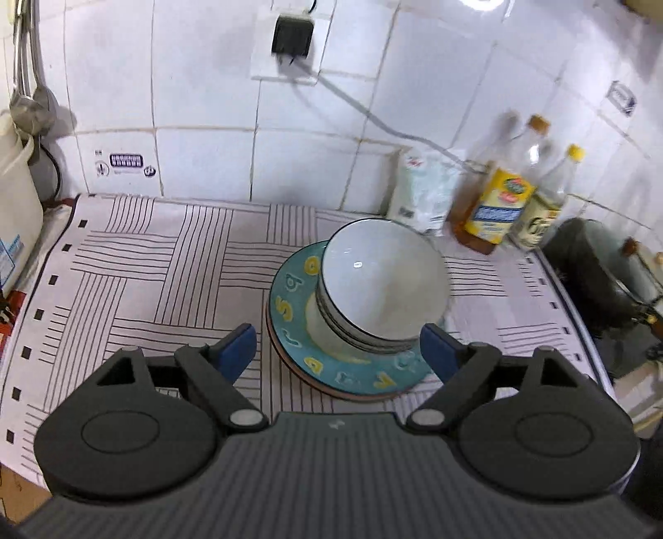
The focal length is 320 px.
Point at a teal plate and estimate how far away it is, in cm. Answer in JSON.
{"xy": [351, 371], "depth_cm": 29.2}
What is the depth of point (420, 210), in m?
0.45
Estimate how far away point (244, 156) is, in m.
0.39
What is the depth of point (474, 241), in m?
0.50
